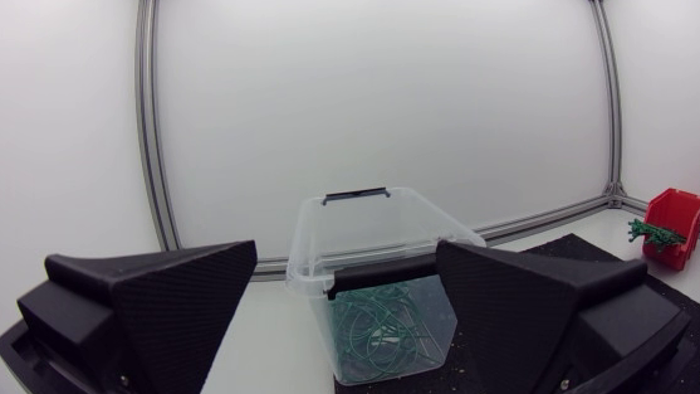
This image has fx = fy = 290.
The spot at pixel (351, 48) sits 54.0 cm from the camera.
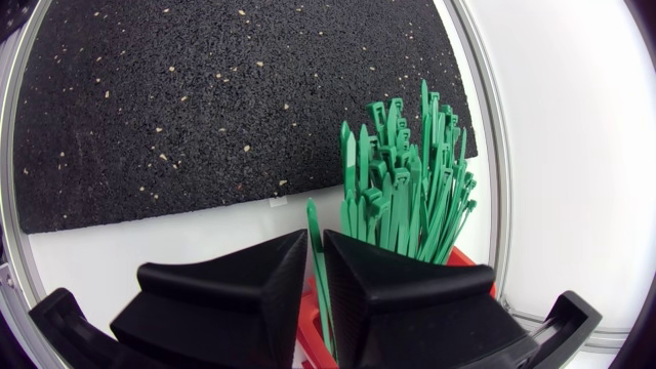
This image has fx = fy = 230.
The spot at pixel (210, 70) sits 15.6 cm from the camera.
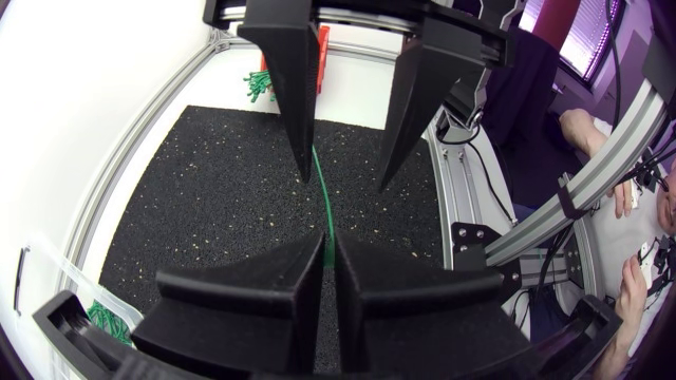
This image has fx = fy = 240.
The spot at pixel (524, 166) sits 100.5 cm from the camera.
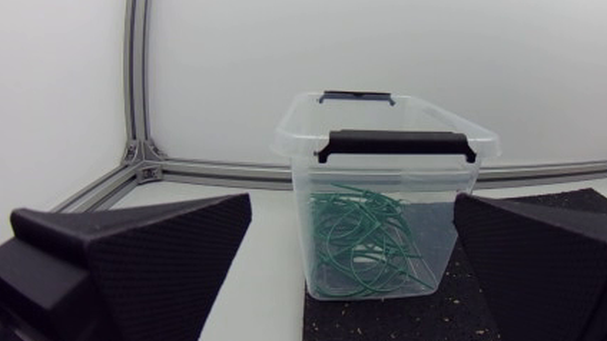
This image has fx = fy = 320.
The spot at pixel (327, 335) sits 27.0 cm from the camera.
